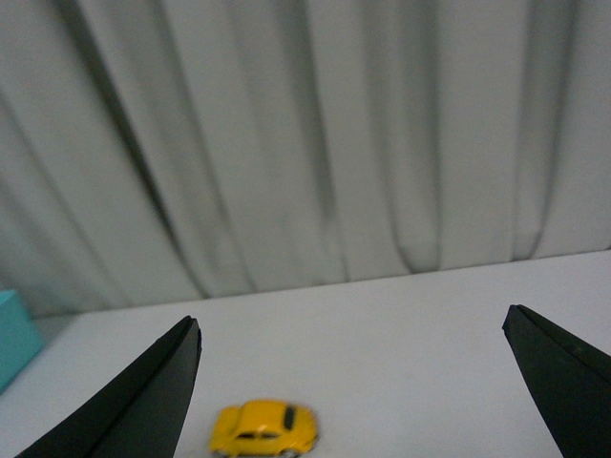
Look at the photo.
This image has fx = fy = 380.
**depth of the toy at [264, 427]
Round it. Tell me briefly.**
Depth: 36 cm.

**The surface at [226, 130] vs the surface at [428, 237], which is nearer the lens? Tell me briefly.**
That's the surface at [226, 130].

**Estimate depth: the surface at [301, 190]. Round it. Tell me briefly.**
47 cm.

